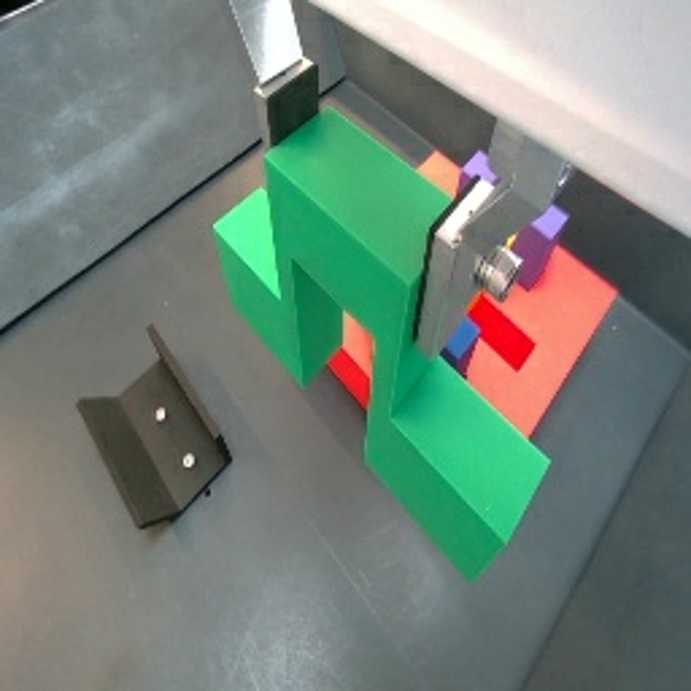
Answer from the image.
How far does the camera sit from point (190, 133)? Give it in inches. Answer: Close to 21.6 in.
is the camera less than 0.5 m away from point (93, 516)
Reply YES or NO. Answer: YES
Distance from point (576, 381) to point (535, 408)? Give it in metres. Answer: About 0.106 m apart.
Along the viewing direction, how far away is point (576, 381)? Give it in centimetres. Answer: Close to 43.6 cm.
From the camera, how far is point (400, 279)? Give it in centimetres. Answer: I'd estimate 11.7 cm.
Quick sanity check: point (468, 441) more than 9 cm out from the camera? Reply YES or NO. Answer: YES
